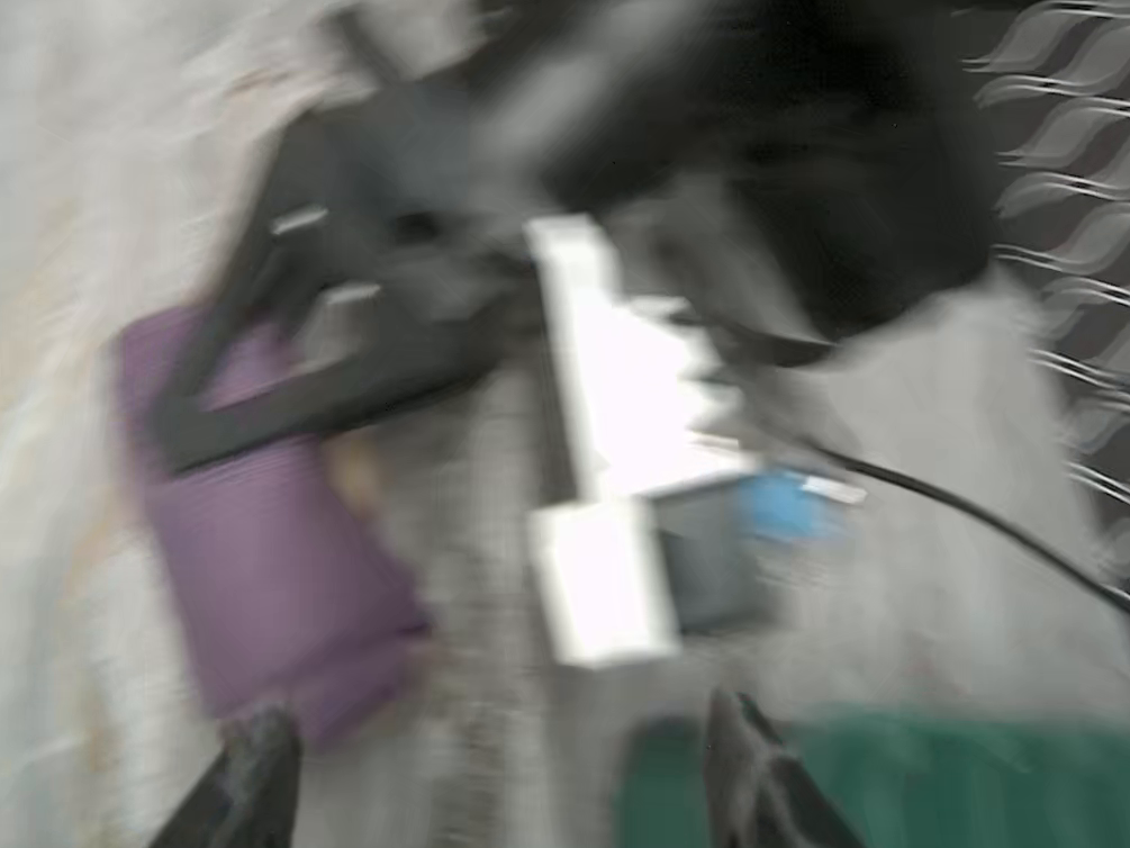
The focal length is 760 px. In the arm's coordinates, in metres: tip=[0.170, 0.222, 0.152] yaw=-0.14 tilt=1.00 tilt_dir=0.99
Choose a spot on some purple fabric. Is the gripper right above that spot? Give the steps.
Purple fabric: pixel (304, 615)
Spot straight below the gripper: (216, 703)
Offset right in the image ≈ 0.010 m
Offset up in the image ≈ 0.019 m
Image right, in the arm's axes = (cos(yaw), sin(yaw)) = (cos(-0.14), sin(-0.14)) = (0.990, -0.140)
Image up, in the arm's axes = (-sin(yaw), cos(yaw)) = (0.140, 0.990)
Move = offset right × image right + offset up × image up = 0.010 × (0.990, -0.140) + 0.019 × (0.140, 0.990) = (0.013, 0.017) m
Target = tip + move = (0.170, 0.222) + (0.013, 0.017) = (0.183, 0.239) m
Length of the move = √(0.013² + 0.017²) = 0.021 m
Lined up (within 0.02 m)? 0.021 ≥ 0.02, so no
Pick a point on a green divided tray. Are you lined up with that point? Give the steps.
Green divided tray: pixel (1068, 845)
Spot straight below the gripper: (216, 703)
Offset right in the image ≈ 0.300 m
Offset up in the image ≈ -0.053 m
Image right, in the arm's axes = (cos(yaw), sin(yaw)) = (cos(-0.14), sin(-0.14)) = (0.990, -0.140)
Image up, in the arm's axes = (-sin(yaw), cos(yaw)) = (0.140, 0.990)
Move = offset right × image right + offset up × image up = 0.300 × (0.990, -0.140) + (-0.053) × (0.140, 0.990) = (0.290, -0.094) m
Target = tip + move = (0.170, 0.222) + (0.290, -0.094) = (0.460, 0.128) m
Length of the move = √(0.290² + (-0.094)²) = 0.305 m
Lined up (within 0.02 m)? 0.305 ≥ 0.02, so no
